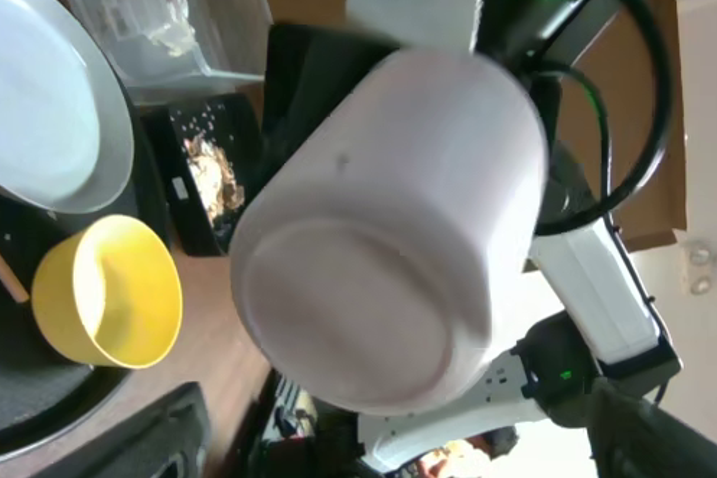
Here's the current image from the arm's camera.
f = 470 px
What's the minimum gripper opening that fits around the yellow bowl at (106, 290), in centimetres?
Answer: approx. 11.4 cm
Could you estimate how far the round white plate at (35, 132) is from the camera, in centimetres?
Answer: approx. 35.9 cm
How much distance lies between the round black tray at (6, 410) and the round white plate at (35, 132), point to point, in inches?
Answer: approx. 8.1 in
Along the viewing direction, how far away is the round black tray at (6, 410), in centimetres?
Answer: approx. 29.3 cm
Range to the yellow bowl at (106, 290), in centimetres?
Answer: approx. 39.2 cm
